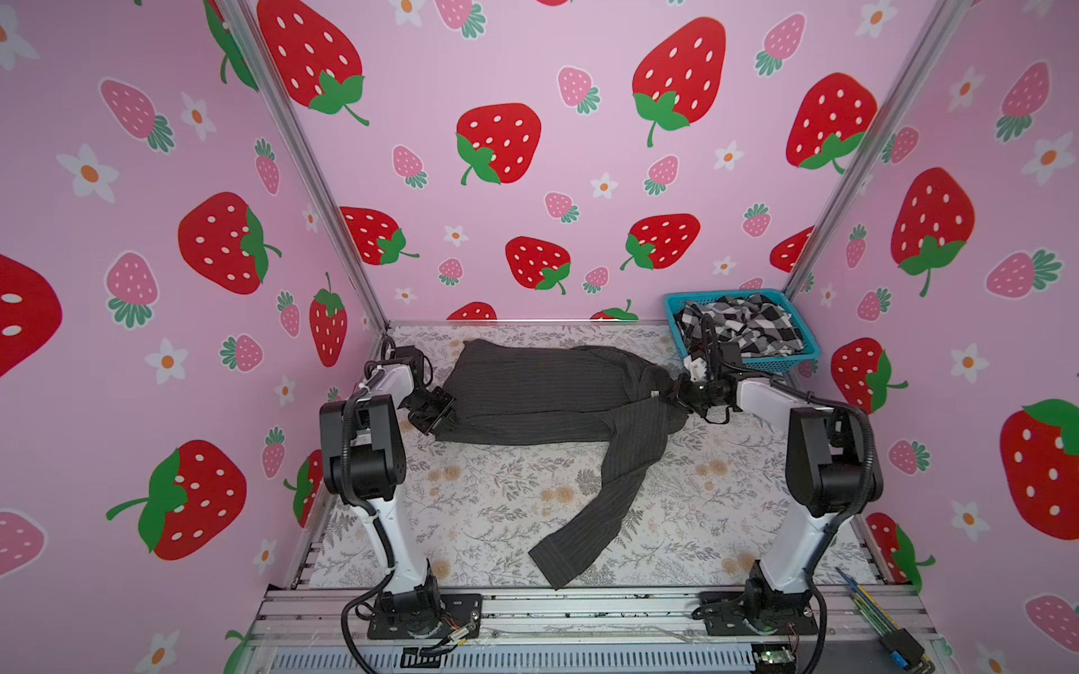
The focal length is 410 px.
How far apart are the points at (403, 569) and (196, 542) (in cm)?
32.7
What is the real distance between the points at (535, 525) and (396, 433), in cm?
40.8
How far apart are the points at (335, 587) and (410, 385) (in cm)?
43.0
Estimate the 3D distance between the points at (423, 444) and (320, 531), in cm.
27.0
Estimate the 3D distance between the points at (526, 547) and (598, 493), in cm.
18.9
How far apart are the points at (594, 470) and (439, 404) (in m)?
0.380
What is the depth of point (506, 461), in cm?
95.5
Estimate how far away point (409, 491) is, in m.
0.912
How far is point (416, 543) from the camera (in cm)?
83.9
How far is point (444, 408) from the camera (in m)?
0.897
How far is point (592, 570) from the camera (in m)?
0.806
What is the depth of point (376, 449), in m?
0.546
